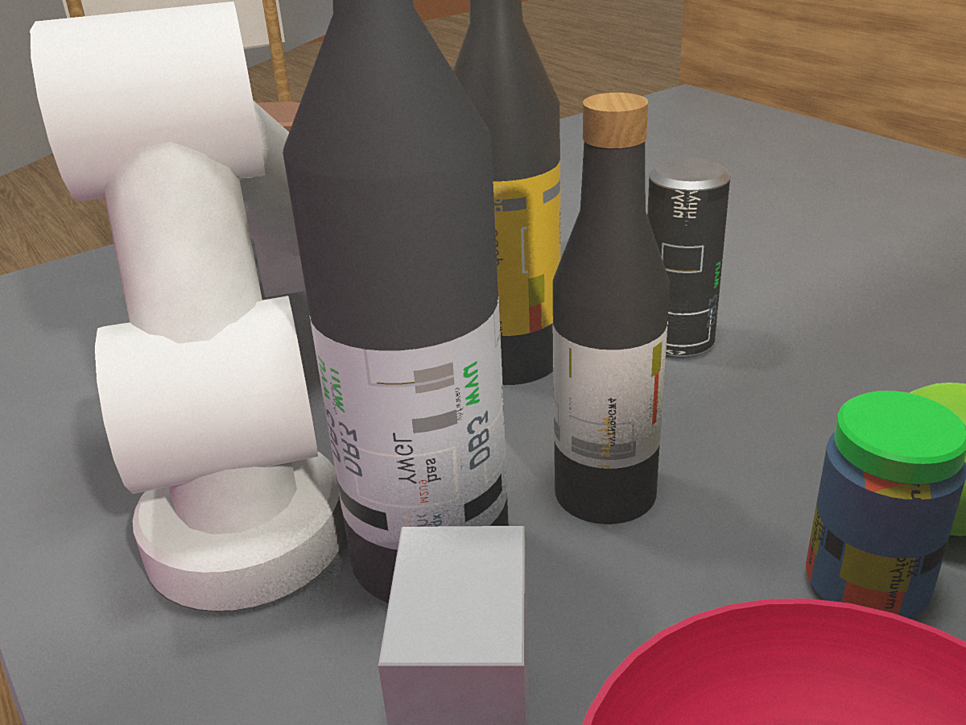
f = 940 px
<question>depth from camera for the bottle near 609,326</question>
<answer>46.3 cm</answer>
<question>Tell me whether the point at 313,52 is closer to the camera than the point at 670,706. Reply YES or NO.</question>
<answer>NO</answer>
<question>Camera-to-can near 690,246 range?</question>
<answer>62.6 cm</answer>
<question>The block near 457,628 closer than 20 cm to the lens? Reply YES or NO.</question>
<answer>NO</answer>
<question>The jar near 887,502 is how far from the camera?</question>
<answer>41.8 cm</answer>
